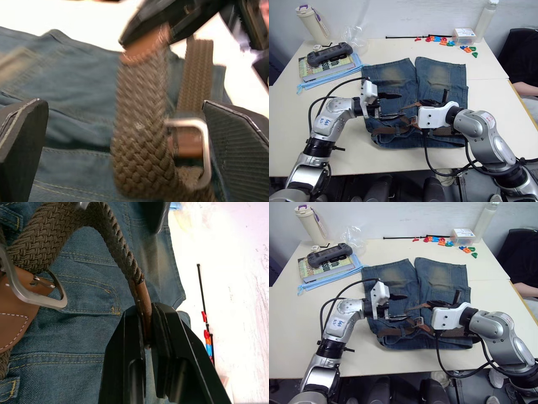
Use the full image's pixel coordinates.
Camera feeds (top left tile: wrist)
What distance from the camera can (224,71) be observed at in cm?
37.3

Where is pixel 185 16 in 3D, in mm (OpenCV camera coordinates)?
(32, -53, 153)

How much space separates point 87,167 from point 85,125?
0.05m

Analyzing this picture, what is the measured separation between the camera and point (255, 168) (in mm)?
72

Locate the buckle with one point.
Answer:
[192, 146]

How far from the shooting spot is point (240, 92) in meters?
0.37

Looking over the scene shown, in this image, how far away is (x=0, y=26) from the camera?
1.464 ft

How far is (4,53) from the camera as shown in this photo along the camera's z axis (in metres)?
0.36

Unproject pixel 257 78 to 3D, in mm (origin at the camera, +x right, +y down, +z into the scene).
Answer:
(206, -38, 419)

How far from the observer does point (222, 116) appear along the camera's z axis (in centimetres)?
9.2

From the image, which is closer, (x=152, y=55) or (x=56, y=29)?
(x=152, y=55)

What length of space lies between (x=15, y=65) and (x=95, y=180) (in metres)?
0.23

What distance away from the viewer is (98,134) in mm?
232

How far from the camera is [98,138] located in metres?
0.23

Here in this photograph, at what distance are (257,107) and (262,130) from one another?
0.28 m

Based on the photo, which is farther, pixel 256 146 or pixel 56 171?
pixel 56 171

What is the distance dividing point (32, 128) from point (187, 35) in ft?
0.39

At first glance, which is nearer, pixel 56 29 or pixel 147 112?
pixel 147 112
